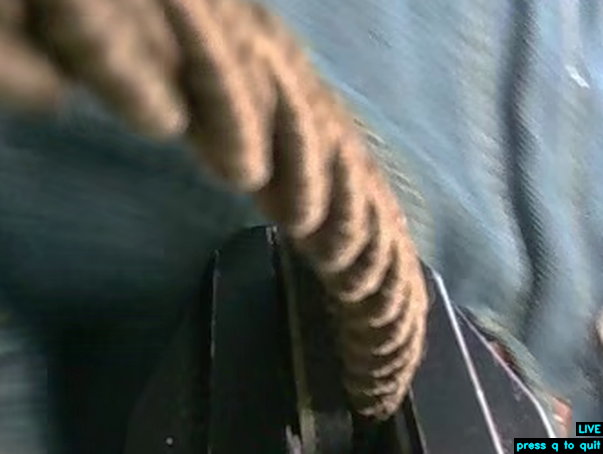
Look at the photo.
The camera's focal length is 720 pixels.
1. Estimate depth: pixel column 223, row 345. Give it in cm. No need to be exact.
approximately 7 cm
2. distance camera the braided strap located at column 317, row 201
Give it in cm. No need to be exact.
approximately 6 cm
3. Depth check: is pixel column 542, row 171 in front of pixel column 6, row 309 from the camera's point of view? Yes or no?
no
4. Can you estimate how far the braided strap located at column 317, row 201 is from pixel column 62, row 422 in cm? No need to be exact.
approximately 4 cm
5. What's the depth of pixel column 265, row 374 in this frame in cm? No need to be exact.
approximately 6 cm
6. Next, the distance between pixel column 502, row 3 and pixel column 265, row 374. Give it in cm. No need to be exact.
approximately 11 cm
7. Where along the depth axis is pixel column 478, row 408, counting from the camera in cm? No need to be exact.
approximately 6 cm
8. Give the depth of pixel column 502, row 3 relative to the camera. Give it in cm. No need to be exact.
approximately 15 cm
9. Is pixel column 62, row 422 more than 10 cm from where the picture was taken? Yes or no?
no
